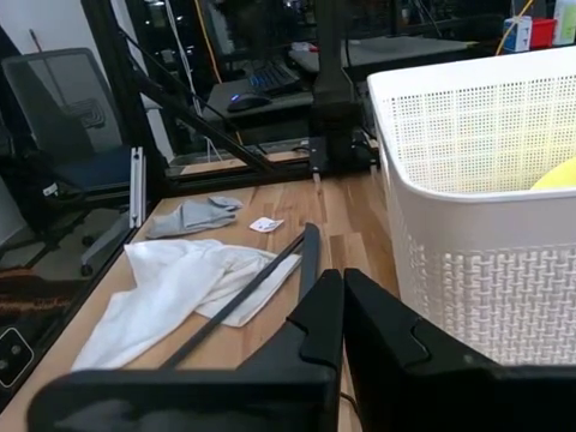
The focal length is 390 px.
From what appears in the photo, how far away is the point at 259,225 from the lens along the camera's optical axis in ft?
2.041

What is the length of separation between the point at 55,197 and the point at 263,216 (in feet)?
1.571

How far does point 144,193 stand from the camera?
2.354 feet

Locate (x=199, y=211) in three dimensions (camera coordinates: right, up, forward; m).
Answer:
(-0.153, 0.007, 0.691)

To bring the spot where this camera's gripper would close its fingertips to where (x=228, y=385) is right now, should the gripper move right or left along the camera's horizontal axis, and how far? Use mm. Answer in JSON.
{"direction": "left", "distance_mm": 22}

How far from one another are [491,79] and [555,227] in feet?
0.961

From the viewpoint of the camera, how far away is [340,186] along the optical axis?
27.59 inches

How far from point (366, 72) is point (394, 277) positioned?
868 mm

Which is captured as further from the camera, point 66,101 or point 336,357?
point 66,101

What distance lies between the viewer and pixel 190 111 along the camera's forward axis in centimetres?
71.3

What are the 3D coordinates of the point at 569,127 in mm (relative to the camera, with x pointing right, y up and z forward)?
(308, 96, 405)

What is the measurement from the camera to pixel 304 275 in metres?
0.470

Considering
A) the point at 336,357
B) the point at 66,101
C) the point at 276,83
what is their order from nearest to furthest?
the point at 336,357 → the point at 276,83 → the point at 66,101

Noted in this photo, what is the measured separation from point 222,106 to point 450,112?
860 mm

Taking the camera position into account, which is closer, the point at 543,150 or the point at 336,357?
the point at 336,357

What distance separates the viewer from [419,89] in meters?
0.400

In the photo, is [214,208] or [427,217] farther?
[214,208]

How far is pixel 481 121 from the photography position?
412 millimetres

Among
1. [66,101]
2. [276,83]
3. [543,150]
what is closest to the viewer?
[543,150]

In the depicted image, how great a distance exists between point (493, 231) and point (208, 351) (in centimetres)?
32.2

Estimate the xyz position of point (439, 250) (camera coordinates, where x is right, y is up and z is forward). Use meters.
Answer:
(0.072, -0.016, 0.180)

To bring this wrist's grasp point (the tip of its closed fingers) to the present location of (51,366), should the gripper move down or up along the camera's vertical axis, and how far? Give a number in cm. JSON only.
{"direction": "down", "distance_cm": 13.9}

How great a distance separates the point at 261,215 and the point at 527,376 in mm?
621

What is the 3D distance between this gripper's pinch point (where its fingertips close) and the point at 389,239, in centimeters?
43.0

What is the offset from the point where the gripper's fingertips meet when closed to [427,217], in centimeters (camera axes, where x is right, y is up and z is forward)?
(4.8, 1.7, 6.9)

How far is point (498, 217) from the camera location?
15.3cm

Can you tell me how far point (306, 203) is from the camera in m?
0.663
